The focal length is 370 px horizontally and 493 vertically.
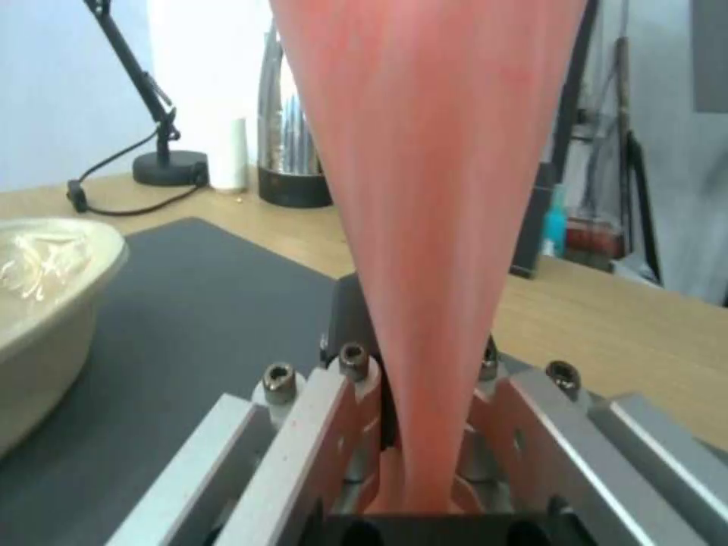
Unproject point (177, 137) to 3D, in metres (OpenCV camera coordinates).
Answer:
(-0.366, -0.197, 0.710)

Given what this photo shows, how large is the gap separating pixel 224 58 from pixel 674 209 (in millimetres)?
2809

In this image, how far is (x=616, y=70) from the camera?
2107mm

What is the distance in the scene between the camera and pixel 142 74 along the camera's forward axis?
689mm

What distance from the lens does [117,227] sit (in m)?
0.497

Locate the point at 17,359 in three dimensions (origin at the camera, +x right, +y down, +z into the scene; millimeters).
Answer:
(-174, 33, 182)

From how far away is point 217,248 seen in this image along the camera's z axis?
0.459 meters

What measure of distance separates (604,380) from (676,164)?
275.9cm

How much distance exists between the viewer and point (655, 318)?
0.405 metres

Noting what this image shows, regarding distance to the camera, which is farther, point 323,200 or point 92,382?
point 323,200

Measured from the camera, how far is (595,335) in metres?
0.366

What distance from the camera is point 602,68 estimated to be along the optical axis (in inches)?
86.40

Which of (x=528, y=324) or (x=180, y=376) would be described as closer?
(x=180, y=376)

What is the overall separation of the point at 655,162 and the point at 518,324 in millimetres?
2733

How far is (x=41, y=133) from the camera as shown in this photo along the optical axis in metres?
0.916

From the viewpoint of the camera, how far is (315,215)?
597mm

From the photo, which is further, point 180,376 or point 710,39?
point 710,39

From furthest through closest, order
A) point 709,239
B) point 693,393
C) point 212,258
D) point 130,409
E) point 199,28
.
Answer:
point 709,239 → point 199,28 → point 212,258 → point 693,393 → point 130,409

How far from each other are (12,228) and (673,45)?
2976mm

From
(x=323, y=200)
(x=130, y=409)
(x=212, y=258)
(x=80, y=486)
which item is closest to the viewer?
(x=80, y=486)

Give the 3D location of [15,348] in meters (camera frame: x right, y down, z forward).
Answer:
(-0.168, 0.027, 0.174)

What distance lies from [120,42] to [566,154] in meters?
1.105

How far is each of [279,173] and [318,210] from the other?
7.9 centimetres
